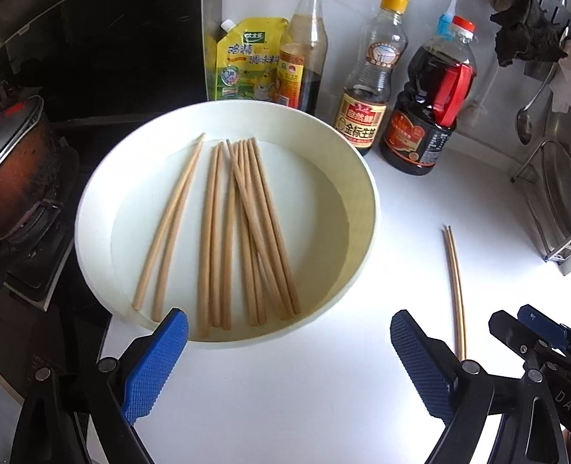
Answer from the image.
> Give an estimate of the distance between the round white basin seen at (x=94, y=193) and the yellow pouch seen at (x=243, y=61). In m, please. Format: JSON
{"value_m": 0.314}
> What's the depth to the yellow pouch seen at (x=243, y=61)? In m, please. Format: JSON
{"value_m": 0.366}
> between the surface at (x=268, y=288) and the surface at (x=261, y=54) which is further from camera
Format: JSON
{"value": "surface at (x=261, y=54)"}
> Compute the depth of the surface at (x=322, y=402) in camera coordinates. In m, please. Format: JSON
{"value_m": 0.195}
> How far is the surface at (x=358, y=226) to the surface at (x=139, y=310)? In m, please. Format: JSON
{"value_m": 0.223}
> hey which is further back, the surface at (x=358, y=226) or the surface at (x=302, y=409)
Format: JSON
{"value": "surface at (x=358, y=226)"}
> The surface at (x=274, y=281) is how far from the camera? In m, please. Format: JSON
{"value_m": 0.228}
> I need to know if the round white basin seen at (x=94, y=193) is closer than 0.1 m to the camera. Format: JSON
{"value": false}
